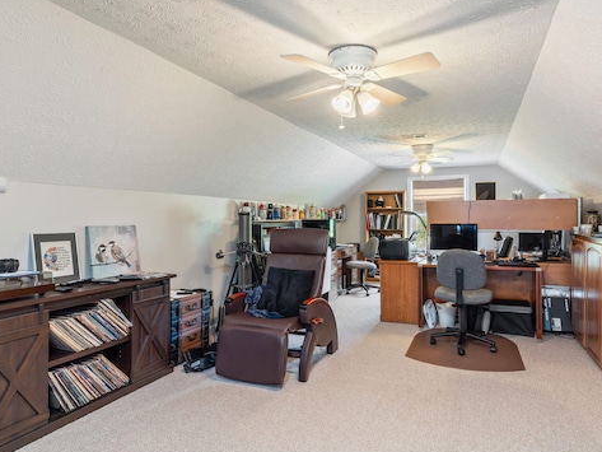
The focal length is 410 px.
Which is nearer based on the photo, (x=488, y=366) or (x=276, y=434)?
(x=276, y=434)

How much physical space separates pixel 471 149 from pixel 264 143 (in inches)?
126

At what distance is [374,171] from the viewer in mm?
7785

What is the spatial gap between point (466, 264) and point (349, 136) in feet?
7.34

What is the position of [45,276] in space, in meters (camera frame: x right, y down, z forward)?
(-1.58, 0.32, 2.68)

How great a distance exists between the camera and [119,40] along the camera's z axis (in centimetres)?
253

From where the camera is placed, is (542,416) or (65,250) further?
(65,250)

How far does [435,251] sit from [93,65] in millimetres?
3985

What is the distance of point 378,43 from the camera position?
2515mm

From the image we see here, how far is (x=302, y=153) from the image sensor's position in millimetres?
5214

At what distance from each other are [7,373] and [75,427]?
0.54 meters

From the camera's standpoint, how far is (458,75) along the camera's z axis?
9.82ft

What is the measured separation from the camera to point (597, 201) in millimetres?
4387

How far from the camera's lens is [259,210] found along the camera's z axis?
17.8 ft

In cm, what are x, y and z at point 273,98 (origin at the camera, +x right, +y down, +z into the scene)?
(-23, -112, 363)

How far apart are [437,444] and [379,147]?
4209 millimetres

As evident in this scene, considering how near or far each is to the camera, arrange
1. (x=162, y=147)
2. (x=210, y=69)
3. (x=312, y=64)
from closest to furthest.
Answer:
(x=312, y=64)
(x=210, y=69)
(x=162, y=147)

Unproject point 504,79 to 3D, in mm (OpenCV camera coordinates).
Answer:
(1567, -1123, 3010)

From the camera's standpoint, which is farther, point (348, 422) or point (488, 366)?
point (488, 366)

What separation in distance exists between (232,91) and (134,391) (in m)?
2.45

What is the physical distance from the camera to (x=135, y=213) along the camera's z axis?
3.86 metres

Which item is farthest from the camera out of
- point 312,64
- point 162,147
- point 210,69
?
point 162,147

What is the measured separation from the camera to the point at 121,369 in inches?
125
